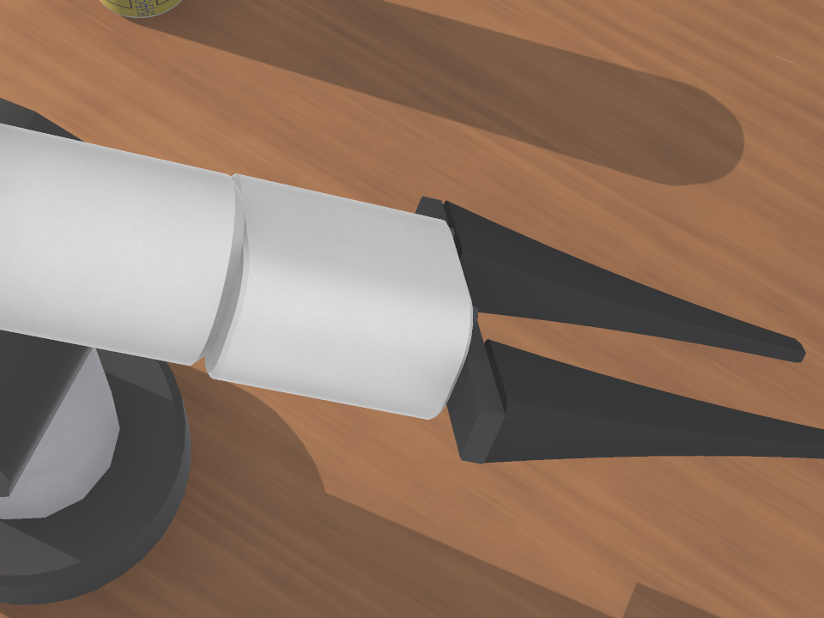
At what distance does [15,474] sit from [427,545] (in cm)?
23.0

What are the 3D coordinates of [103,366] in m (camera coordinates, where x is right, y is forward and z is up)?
(-0.139, 0.844, -0.026)

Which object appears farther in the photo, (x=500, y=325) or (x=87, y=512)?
(x=500, y=325)

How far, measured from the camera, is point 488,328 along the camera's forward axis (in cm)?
89.2

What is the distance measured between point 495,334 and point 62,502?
0.219 meters

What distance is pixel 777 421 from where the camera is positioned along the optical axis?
45.5 cm

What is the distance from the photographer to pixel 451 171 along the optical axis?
92.8 centimetres

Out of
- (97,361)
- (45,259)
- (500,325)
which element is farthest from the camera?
(500,325)

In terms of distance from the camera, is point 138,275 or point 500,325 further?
point 500,325

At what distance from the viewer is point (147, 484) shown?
821 millimetres

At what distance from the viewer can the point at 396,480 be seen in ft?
2.820

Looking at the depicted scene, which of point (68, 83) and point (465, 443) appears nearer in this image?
point (465, 443)

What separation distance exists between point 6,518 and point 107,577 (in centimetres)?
5.2

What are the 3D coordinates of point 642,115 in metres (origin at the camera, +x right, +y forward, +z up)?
(0.116, 0.942, 0.097)

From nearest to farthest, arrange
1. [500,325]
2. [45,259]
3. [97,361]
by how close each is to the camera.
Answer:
[45,259] < [97,361] < [500,325]

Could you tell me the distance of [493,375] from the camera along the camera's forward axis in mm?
420

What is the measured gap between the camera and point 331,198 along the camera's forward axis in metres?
0.442

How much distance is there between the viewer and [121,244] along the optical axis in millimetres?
401

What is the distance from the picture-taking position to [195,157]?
0.930 metres

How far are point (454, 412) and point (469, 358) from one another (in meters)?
0.013

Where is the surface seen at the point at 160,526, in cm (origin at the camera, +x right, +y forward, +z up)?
(-11.2, 83.2, -9.6)

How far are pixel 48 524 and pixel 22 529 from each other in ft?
0.037

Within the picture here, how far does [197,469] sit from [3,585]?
106 millimetres
